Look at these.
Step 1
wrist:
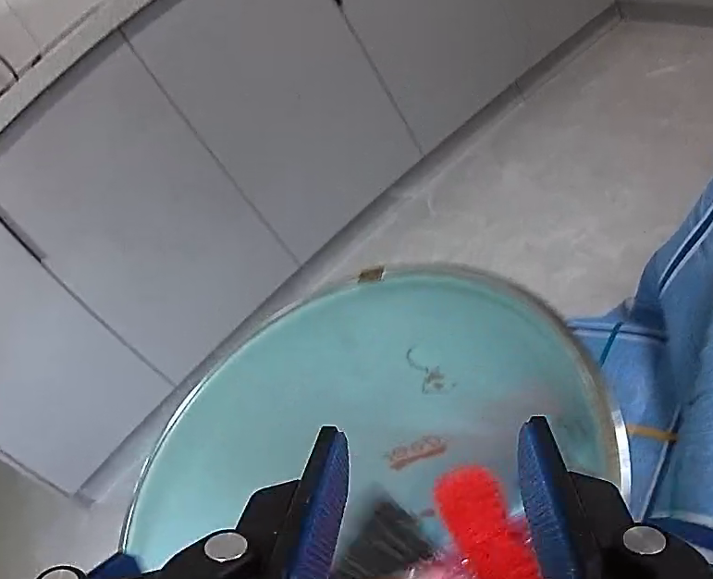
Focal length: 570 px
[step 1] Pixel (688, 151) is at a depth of 1032 millimetres.
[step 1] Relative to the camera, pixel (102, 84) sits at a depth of 922 millimetres.
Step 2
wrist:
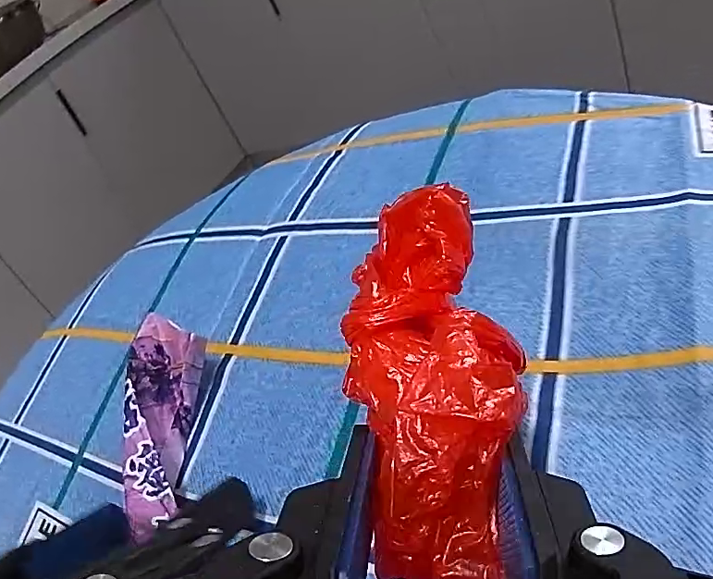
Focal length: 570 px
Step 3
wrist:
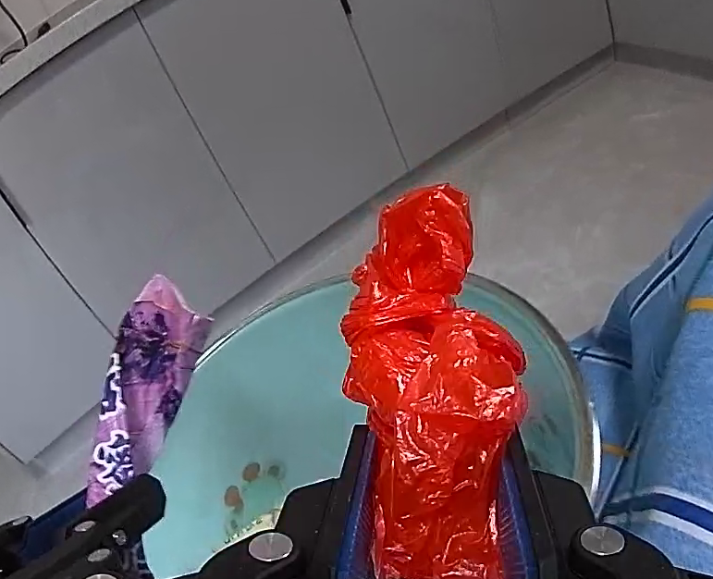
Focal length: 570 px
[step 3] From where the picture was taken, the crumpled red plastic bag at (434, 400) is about 113 millimetres away.
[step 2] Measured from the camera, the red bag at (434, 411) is 110 millimetres away.
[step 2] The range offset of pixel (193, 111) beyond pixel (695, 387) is 1532 millimetres.
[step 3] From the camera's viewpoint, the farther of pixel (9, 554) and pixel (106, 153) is pixel (106, 153).
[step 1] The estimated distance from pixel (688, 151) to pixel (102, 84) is 1169 millimetres.
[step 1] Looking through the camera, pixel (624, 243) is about 973 millimetres away.
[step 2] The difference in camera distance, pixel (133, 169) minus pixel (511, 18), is 411 millimetres.
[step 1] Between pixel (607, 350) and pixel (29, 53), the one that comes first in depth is pixel (607, 350).
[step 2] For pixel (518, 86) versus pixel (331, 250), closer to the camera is pixel (331, 250).
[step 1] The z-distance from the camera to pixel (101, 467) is 1209 millimetres.
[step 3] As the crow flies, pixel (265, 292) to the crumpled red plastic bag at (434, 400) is 1241 millimetres.
